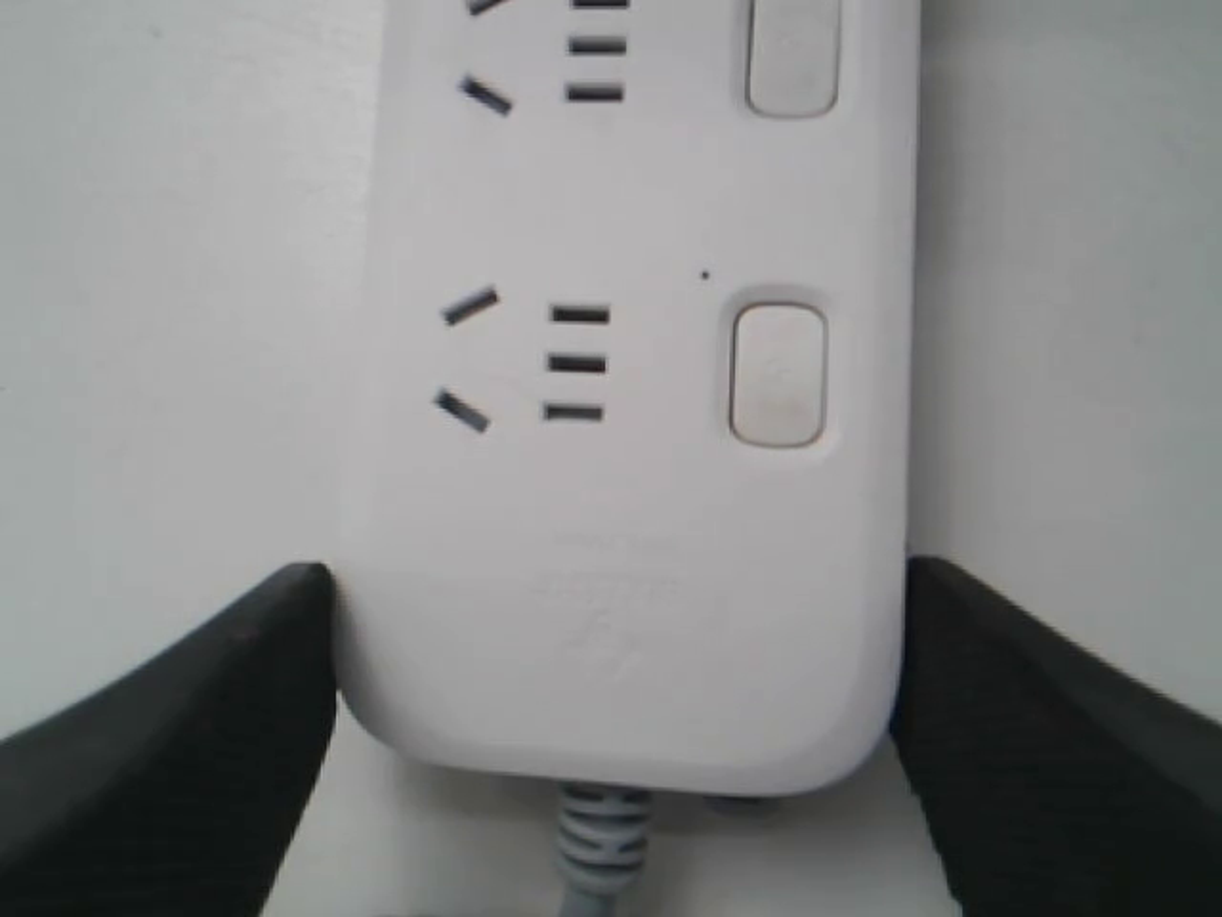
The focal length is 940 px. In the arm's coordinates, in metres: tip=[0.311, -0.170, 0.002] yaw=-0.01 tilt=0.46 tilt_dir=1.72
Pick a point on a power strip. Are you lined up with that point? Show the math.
Power strip: pixel (621, 564)
Where the gripper would land: (620, 667)
Error right in the image ≈ 0.001 m
Error up in the image ≈ 0.013 m
Image right, in the arm's axes = (cos(yaw), sin(yaw)) = (cos(-0.01), sin(-0.01)) = (1.000, -0.010)
Image up, in the arm's axes = (-sin(yaw), cos(yaw)) = (0.010, 1.000)
Move = error right · image right + error up · image up = 0.001 · (1.000, -0.010) + 0.013 · (0.010, 1.000) = (0.001, 0.013) m
New position = tip + move = (0.311, -0.170) + (0.001, 0.013) = (0.312, -0.157) m
Distance to move = √(0.001² + 0.013²) = 0.013 m
Lined up (within 0.02 m)? 0.013 < 0.02, so yes
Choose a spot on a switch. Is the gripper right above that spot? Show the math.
Switch: pixel (778, 335)
Where the gripper would land: (620, 667)
Error right in the image ≈ 0.021 m
Error up in the image ≈ 0.040 m
Image right, in the arm's axes = (cos(yaw), sin(yaw)) = (cos(-0.01), sin(-0.01)) = (1.000, -0.010)
Image up, in the arm's axes = (-sin(yaw), cos(yaw)) = (0.010, 1.000)
Move = error right · image right + error up · image up = 0.021 · (1.000, -0.010) + 0.040 · (0.010, 1.000) = (0.021, 0.040) m
New position = tip + move = (0.311, -0.170) + (0.021, 0.040) = (0.332, -0.130) m
Distance to move = √(0.021² + 0.040²) = 0.045 m
Lined up (within 0.02 m)? 0.045 ≥ 0.02, so no
